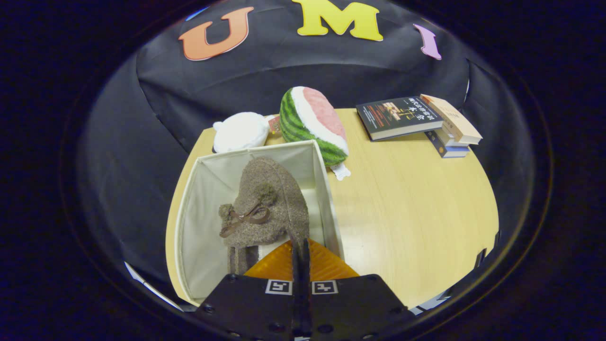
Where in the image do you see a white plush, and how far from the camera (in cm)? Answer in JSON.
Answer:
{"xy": [241, 131], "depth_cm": 34.4}

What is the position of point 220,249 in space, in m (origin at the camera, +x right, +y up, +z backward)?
(-0.162, -0.164, -0.214)

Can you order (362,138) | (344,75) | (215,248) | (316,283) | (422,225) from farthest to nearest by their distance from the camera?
(344,75) → (362,138) → (422,225) → (215,248) → (316,283)

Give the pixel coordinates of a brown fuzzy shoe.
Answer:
[270, 203]

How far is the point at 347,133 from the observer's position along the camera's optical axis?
0.454 metres

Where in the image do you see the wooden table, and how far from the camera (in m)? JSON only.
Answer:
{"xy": [407, 213], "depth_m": 0.270}

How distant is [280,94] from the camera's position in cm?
55.8

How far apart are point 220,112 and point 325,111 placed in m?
0.537

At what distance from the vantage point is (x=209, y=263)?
172 millimetres

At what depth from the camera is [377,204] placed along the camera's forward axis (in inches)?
11.75

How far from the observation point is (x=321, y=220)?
278 millimetres

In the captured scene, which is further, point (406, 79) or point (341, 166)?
point (406, 79)

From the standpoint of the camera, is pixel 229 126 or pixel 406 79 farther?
pixel 406 79

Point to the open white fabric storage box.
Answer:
(326, 189)

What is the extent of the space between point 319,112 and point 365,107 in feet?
0.812

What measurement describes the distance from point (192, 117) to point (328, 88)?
2.208ft

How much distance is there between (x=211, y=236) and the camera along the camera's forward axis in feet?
0.679

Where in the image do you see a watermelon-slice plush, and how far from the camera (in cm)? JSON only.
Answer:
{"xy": [312, 123], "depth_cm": 30.3}

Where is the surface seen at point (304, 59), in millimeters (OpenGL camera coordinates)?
(-12, 502, -428)

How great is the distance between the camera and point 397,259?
0.208 m

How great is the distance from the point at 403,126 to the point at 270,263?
0.467 m

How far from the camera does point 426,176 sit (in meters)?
0.323
